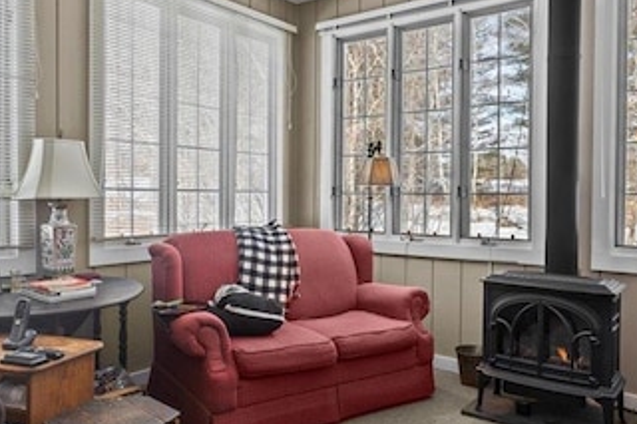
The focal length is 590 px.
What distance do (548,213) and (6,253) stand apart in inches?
113

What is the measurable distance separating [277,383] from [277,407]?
0.11 meters

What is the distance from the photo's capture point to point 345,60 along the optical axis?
4.69 m

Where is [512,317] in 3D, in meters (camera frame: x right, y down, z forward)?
(1.05, 0.57, 3.22)

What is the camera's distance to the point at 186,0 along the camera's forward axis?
391 cm

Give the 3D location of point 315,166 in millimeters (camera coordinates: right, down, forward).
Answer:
(-24, -373, 4810)

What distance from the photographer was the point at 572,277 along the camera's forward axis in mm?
3122

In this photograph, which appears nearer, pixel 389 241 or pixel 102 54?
pixel 102 54

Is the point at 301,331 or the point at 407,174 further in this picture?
the point at 407,174

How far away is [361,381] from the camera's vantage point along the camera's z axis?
3.20 metres

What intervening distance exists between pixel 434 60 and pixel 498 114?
0.64 m

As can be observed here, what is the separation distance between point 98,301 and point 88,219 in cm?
95

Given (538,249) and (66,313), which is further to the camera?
(538,249)

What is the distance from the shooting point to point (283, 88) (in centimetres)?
476

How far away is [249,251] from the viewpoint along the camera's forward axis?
3530 mm

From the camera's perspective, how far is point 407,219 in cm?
441

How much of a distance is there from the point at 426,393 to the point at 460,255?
1.00 m

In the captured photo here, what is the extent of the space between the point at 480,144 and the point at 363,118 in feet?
3.27

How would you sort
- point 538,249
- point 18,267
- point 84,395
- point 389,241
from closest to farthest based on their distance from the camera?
point 84,395 → point 18,267 → point 538,249 → point 389,241

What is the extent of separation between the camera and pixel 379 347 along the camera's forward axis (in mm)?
3219

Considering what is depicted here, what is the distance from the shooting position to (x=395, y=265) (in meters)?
4.39

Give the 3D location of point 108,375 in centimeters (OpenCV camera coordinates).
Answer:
(-96, 75, 272)

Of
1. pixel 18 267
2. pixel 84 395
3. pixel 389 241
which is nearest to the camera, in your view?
pixel 84 395
